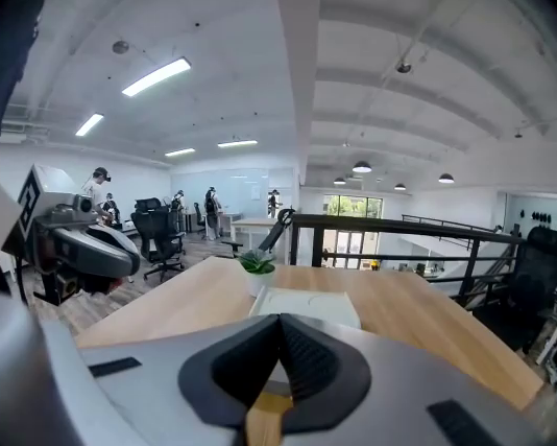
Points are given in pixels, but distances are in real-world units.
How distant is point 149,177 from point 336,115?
20.797ft

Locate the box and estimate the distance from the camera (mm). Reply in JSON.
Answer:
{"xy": [305, 304], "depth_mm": 367}

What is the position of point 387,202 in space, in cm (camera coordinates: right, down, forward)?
(415.4, -85.7, 536.3)

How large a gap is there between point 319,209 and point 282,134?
125.07 inches

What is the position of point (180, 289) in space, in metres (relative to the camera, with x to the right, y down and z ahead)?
(-0.373, 0.249, 0.513)

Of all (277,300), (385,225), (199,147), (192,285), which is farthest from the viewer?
(199,147)

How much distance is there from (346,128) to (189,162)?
5443 mm

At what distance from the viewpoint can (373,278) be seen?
0.66 metres

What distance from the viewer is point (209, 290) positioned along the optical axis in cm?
52.7

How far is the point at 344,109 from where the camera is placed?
11.407 ft

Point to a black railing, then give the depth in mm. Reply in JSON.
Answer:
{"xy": [393, 227], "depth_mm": 856}

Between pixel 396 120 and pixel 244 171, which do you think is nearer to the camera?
pixel 396 120

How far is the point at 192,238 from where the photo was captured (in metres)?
4.57

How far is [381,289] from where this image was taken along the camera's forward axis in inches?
21.71

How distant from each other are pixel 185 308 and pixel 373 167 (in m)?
6.86

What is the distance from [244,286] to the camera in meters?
0.58

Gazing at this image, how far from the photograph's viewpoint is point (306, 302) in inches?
14.75

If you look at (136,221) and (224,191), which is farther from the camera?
(224,191)

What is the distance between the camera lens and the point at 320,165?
6.26 meters
